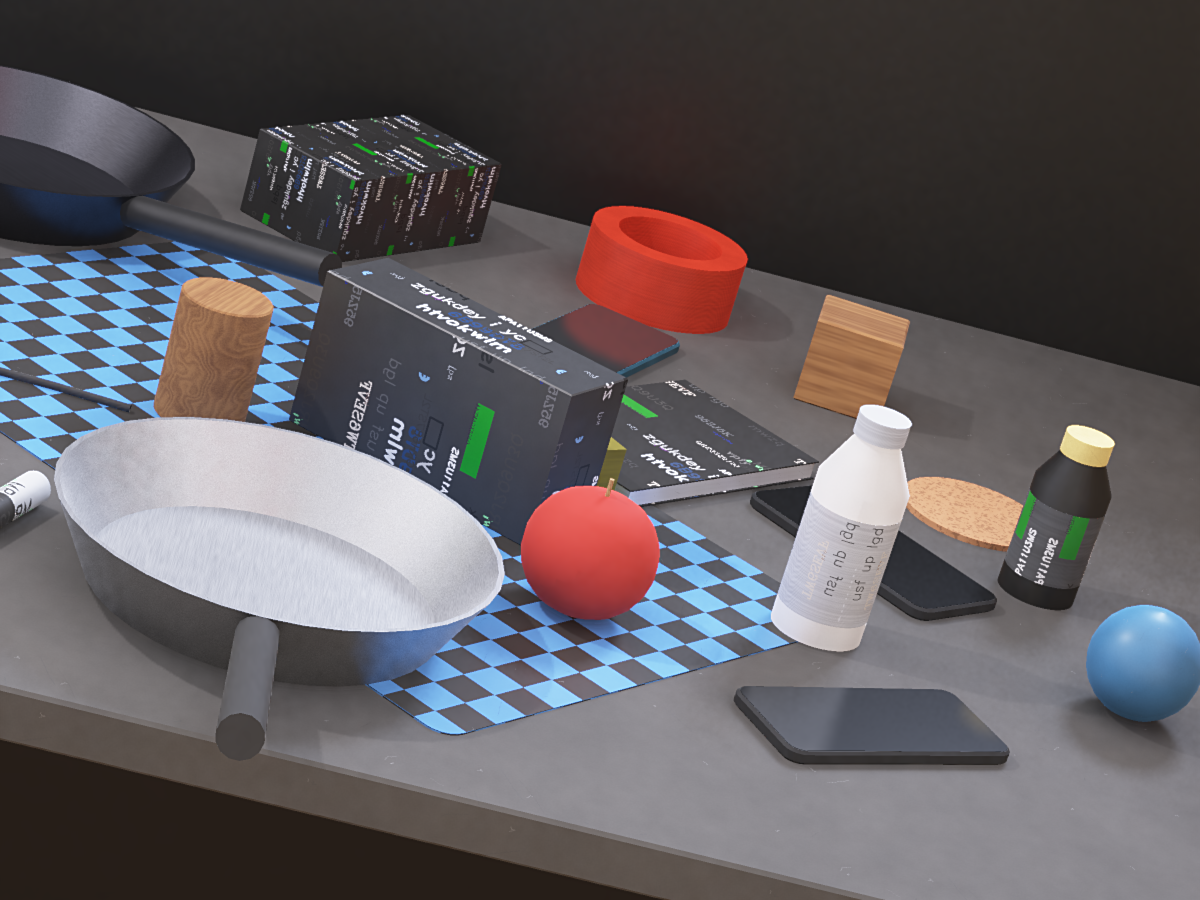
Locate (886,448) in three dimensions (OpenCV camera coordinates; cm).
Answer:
(15.9, -0.1, 185.0)

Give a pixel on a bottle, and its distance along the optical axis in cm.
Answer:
[1059,522], 201.1 cm

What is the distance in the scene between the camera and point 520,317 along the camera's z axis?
2.25m

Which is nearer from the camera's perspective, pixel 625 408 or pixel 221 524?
pixel 221 524

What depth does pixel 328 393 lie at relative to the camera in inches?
76.99

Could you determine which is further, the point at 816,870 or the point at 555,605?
the point at 555,605

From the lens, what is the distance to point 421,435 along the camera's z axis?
192.4 centimetres

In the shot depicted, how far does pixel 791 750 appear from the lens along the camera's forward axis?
1741mm

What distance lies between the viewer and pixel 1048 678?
1936 millimetres

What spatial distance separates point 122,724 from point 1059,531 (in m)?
0.66

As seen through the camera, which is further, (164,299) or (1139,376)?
(1139,376)

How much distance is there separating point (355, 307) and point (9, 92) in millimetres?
477

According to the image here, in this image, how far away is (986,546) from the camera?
6.879ft

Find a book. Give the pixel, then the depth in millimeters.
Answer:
[696,447], 2081 millimeters

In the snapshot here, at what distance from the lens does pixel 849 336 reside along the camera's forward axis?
2229mm

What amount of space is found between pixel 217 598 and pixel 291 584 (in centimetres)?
5.3

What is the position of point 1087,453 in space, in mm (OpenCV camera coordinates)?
(294, 2, 2003)

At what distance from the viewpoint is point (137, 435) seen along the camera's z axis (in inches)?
70.75

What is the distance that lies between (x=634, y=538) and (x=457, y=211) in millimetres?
585
